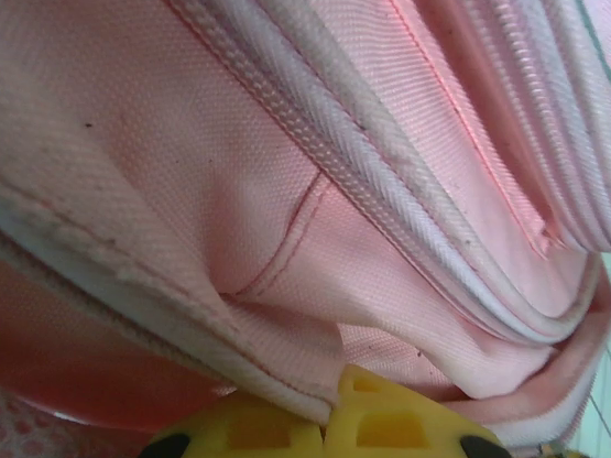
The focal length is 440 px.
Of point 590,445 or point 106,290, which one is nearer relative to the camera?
point 106,290

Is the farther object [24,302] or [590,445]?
[590,445]

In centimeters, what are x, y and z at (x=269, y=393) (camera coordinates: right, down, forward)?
(-0.6, 2.5, 6.7)

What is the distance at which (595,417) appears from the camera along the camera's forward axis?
54.2cm

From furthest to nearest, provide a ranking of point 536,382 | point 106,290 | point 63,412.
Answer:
1. point 536,382
2. point 63,412
3. point 106,290

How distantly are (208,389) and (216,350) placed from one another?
22 millimetres

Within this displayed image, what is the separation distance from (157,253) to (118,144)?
0.018 metres

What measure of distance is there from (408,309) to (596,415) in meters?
0.610

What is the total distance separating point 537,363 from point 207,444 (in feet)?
0.356

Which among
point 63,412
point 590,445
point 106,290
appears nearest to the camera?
point 106,290

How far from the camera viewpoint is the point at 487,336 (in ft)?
0.376

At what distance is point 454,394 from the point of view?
117 mm

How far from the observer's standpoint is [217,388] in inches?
3.22

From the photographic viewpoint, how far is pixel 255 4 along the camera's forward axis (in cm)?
6.3

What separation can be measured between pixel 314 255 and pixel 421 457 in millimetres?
38

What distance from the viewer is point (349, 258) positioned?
8.6 cm

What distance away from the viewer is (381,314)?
0.091 meters

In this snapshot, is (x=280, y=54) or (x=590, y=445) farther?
(x=590, y=445)

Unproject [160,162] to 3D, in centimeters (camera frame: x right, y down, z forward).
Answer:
(-2.2, -1.0, 6.7)

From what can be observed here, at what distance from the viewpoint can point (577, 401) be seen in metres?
0.124

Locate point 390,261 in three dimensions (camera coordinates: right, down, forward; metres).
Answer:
(0.018, 0.007, 0.092)

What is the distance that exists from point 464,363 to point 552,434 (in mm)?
38

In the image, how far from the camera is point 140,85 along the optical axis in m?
0.064
